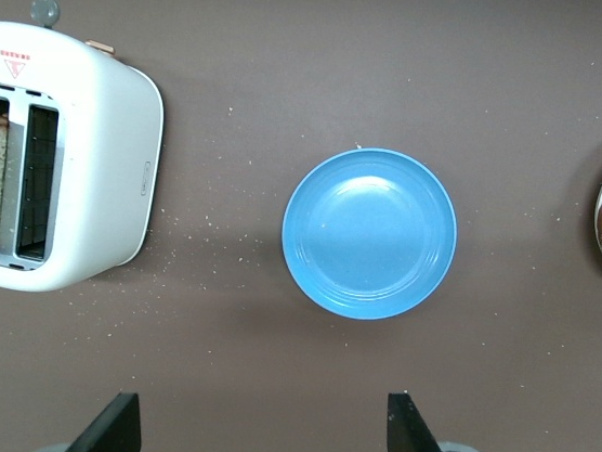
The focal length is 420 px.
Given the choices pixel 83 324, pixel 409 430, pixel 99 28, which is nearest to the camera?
pixel 409 430

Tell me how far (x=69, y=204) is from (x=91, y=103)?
0.275 feet

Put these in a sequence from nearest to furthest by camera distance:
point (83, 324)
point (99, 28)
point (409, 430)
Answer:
point (409, 430) < point (99, 28) < point (83, 324)

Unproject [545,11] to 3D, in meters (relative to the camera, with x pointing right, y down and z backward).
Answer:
(0.269, -0.236, -0.475)

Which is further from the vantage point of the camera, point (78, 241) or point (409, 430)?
point (78, 241)

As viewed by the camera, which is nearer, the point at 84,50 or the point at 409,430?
the point at 409,430

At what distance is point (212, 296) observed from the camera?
0.520 meters

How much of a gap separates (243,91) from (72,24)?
21.0 cm

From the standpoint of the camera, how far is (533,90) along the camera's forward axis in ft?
1.592

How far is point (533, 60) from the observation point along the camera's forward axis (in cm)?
48.1

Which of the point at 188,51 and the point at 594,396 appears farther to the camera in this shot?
the point at 594,396

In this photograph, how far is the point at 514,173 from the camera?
1.632 feet

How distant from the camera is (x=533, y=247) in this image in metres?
0.508

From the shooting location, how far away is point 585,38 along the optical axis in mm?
478

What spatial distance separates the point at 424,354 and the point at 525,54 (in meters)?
0.370

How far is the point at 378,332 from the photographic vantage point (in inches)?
20.62

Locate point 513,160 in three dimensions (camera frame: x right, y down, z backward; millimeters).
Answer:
(248, -75, -496)

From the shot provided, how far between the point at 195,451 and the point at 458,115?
542 millimetres

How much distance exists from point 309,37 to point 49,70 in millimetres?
272

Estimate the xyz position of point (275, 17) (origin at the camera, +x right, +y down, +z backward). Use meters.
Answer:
(-0.029, -0.233, -0.478)

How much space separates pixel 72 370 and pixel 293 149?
40.7 cm

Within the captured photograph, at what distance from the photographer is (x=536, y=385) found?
0.531 metres

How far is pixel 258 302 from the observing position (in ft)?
1.708
